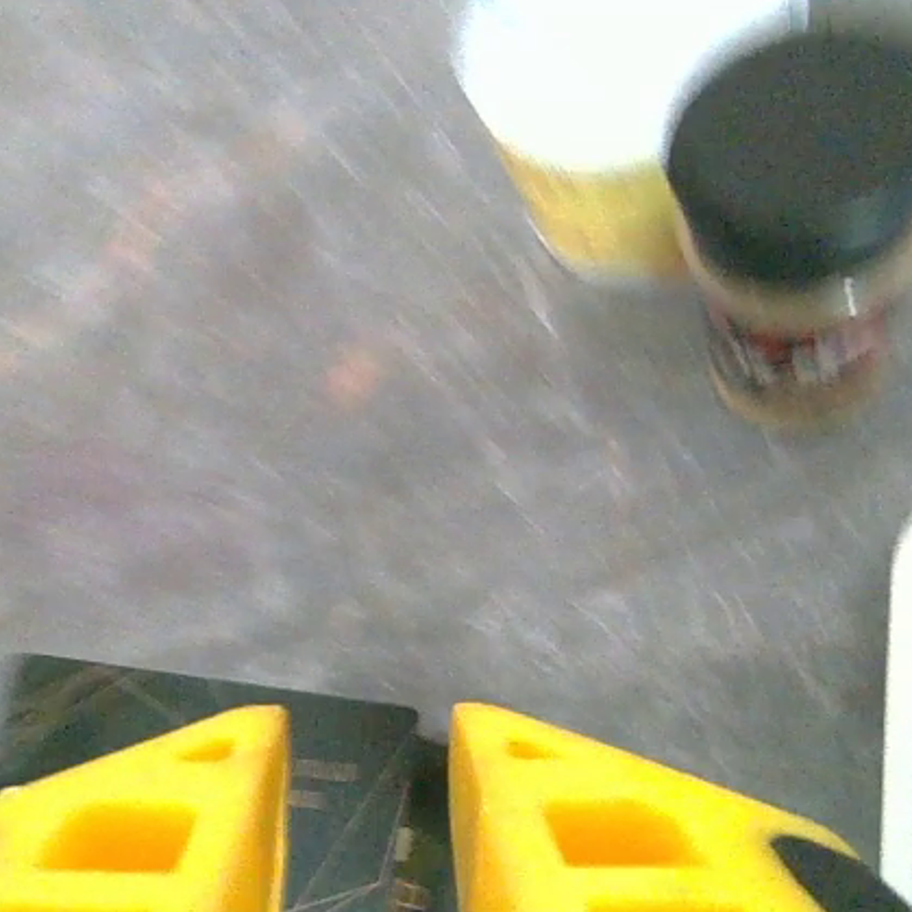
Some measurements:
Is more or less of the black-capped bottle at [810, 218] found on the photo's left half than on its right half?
less
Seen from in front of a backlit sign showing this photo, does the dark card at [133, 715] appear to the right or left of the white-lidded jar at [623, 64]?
left
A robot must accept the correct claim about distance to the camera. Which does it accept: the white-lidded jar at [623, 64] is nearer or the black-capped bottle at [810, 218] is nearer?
the black-capped bottle is nearer
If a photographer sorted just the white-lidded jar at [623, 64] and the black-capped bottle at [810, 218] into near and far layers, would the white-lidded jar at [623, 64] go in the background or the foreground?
the background
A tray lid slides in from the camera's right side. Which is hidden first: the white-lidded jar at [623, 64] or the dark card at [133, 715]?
the white-lidded jar
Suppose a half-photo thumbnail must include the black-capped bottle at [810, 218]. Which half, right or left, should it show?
right
